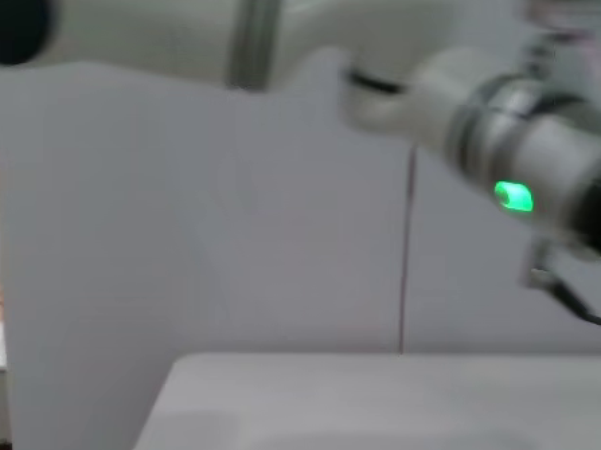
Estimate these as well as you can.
1. Which is farther out, the surface at (582,263) or the surface at (441,406)?
the surface at (582,263)
2. Range to the surface at (43,179)? Measure in millimeters.
777 mm
3. I need the actual distance from the surface at (315,93) to the surface at (94,259), not the on-screen one. Measure in millimeters.
264 mm
4. Is distance camera to the surface at (315,93) smaller than 1600 mm? True or false?
true
5. Work out how far the surface at (448,320) is from the camera's viewpoint. Measure in millimeters.
815 mm
6. Give me the depth of the surface at (163,190). Measure in millimeters.
780 mm
7. In three-dimensional space, how far apart are the surface at (43,179) and the surface at (448,320)? Measure in millimeters.
413 mm
